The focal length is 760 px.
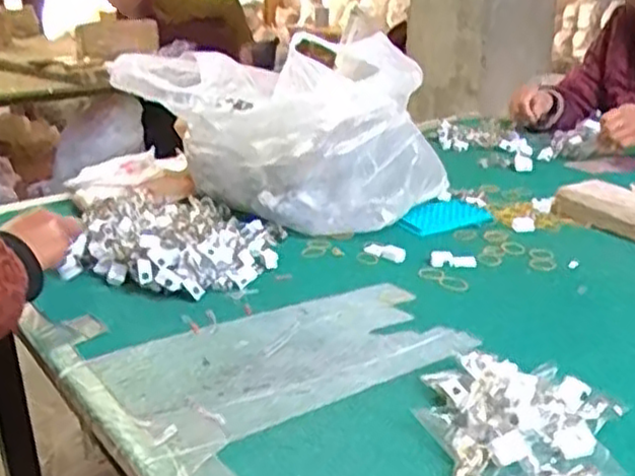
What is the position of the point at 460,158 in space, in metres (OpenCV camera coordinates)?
(0.261, -0.145, 1.389)

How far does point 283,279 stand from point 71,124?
2.052 metres

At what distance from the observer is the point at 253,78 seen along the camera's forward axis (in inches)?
44.56

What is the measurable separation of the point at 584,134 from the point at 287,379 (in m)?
0.960

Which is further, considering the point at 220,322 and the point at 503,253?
the point at 503,253

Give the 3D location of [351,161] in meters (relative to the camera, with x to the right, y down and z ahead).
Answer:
(0.044, -0.099, 0.981)

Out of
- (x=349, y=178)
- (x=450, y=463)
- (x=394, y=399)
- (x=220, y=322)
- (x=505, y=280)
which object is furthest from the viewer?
(x=349, y=178)

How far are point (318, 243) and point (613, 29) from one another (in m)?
0.976

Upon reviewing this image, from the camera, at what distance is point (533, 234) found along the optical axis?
1029mm

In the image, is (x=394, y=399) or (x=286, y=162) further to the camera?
(x=286, y=162)

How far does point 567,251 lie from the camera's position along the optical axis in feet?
3.240

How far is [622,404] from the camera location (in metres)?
0.633

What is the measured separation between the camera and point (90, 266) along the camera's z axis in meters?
0.929

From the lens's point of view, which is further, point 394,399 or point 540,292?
point 540,292

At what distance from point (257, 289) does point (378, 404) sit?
273 millimetres

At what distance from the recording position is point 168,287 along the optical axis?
850 millimetres

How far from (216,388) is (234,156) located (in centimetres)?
43.0

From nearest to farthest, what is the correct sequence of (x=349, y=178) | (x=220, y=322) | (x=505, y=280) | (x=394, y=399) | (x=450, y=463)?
(x=450, y=463) < (x=394, y=399) < (x=220, y=322) < (x=505, y=280) < (x=349, y=178)

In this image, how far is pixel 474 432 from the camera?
59.0 cm

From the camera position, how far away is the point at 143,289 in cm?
90.4

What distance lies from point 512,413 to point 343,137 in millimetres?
449

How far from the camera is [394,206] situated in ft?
3.333

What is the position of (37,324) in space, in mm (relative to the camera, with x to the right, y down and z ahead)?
(-322, 99, 870)
